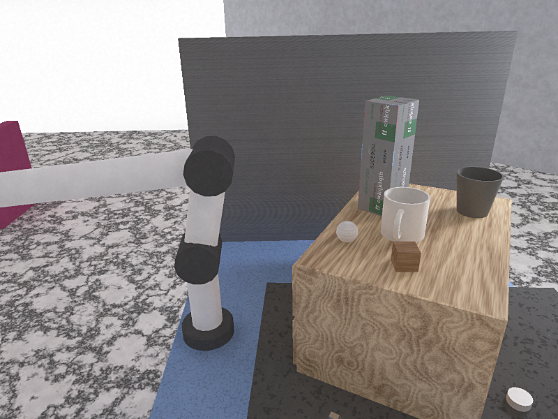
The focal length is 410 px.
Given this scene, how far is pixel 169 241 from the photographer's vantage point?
2.55 m

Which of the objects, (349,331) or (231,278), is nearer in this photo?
(349,331)

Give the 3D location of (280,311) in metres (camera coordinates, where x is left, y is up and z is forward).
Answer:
(-0.004, -0.231, 0.930)

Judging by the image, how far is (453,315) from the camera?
576 mm

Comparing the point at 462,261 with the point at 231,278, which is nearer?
the point at 462,261

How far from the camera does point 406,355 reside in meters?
0.64

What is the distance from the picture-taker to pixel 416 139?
3.596ft

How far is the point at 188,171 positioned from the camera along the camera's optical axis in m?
0.67

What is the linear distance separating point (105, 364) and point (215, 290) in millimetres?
1128

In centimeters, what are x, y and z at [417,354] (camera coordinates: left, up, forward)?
(-21.2, -22.2, 63.0)

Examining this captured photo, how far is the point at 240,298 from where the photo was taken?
98.0 cm

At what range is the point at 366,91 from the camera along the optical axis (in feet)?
3.42

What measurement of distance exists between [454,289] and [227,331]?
44.7 cm

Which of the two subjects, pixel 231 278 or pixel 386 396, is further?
pixel 231 278

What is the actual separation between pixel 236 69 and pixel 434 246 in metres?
0.63

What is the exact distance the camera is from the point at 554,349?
0.81 meters

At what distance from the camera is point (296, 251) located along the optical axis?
1171 mm

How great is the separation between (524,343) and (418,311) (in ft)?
1.26

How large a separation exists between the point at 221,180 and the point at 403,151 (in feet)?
1.17

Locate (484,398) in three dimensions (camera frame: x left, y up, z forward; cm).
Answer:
(-30.3, -27.9, 60.8)

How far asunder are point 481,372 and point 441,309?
11.1 cm
